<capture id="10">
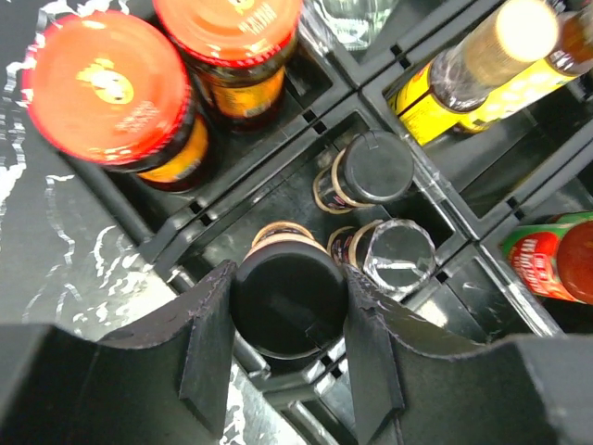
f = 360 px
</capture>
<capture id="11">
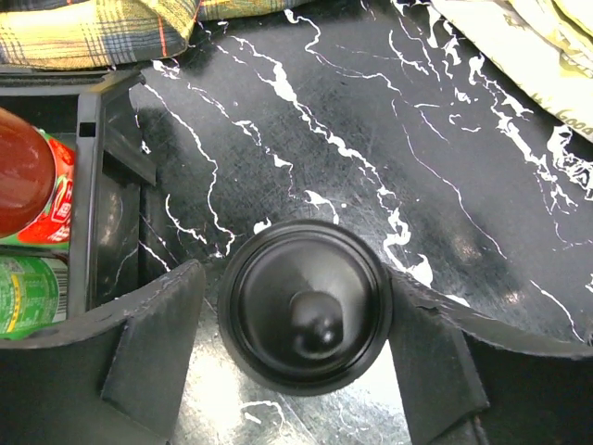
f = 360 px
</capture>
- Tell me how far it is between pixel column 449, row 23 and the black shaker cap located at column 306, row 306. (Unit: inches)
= 9.6
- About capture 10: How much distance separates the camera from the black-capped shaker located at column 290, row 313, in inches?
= 4.8
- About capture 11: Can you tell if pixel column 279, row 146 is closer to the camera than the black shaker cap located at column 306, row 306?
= no
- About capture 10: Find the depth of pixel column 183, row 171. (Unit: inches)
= 9.0
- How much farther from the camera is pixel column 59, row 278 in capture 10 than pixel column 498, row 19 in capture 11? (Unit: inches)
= 1.7
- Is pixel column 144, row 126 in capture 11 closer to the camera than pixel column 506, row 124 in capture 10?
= yes
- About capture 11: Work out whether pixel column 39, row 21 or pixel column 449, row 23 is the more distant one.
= pixel column 449, row 23
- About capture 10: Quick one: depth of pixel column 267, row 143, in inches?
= 8.6
